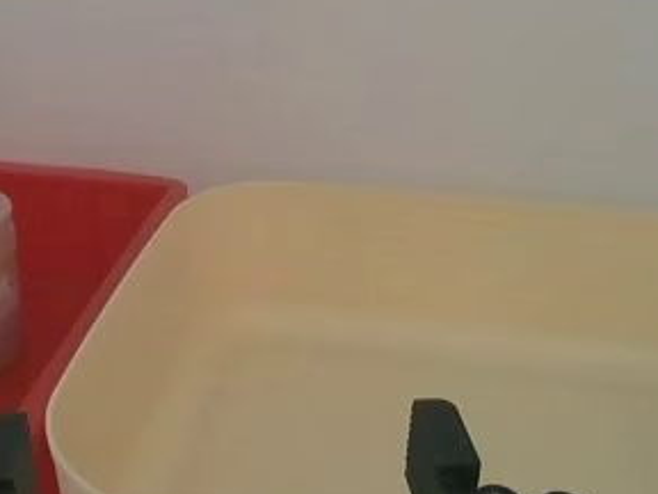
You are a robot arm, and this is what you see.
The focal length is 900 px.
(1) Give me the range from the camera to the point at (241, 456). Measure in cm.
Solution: 38.4 centimetres
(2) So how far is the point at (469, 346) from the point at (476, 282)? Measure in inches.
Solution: 1.3 inches
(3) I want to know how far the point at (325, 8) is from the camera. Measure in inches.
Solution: 18.8 inches
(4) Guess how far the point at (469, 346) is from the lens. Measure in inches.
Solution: 17.9 inches
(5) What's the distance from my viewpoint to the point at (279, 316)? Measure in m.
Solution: 0.467 metres
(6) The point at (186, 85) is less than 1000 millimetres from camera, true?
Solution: yes
